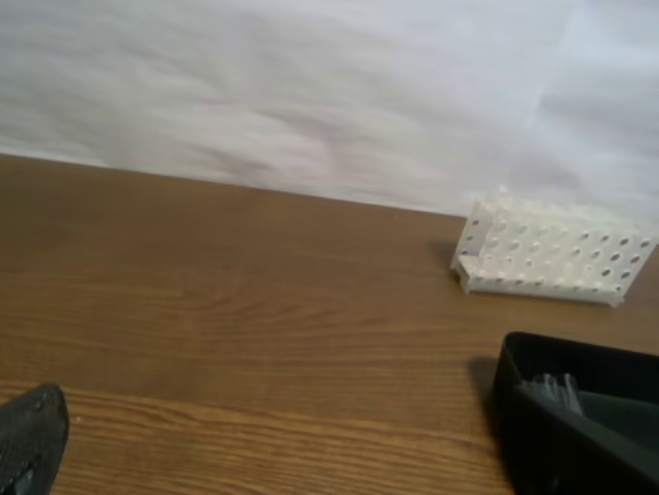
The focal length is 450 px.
From where the picture was taken, the tray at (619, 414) is about 13.5 inches away.
From where the picture was taken, the rack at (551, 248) is about 17.6 inches away.
The left/right displacement of the rack relative to the tool tip is 10.4 inches right.
The horizontal and vertical correction to target the tray is 10.2 inches right and 7.6 inches down.
